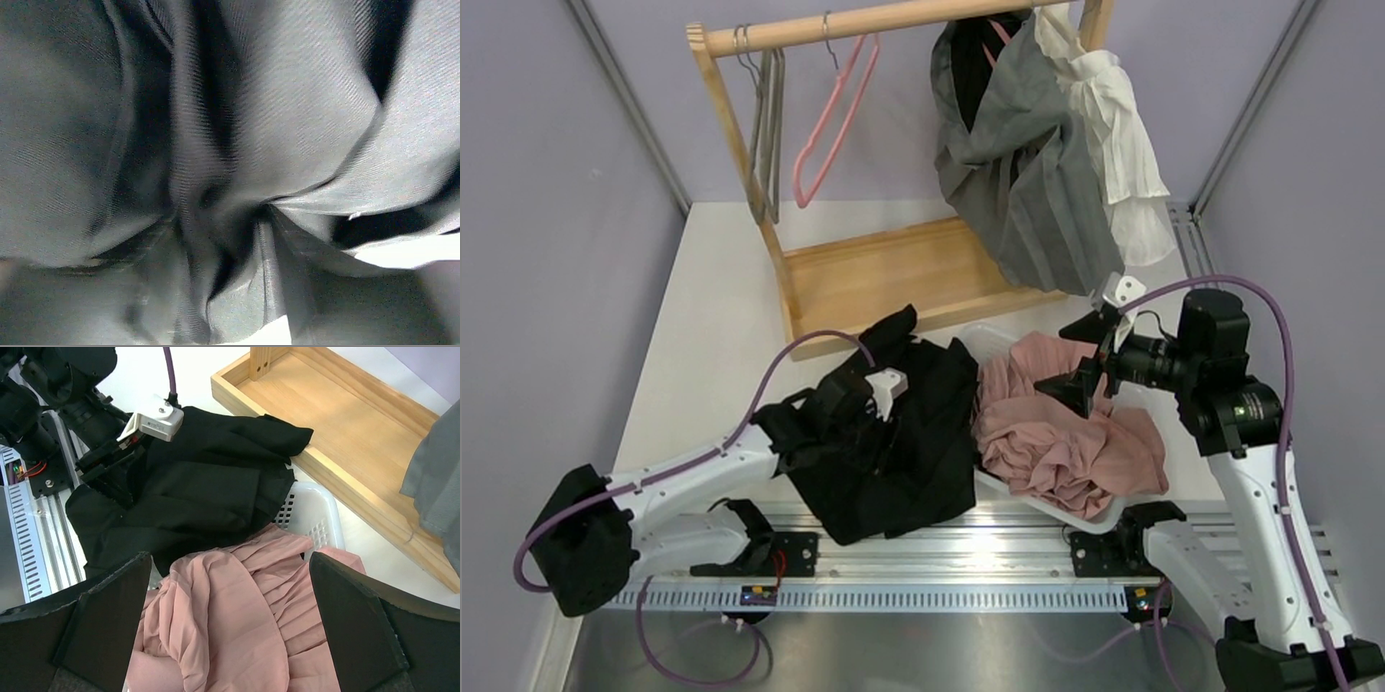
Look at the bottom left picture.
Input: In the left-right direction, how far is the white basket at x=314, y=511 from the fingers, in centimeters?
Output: right 11.5cm
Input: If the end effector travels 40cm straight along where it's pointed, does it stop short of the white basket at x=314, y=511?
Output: nope
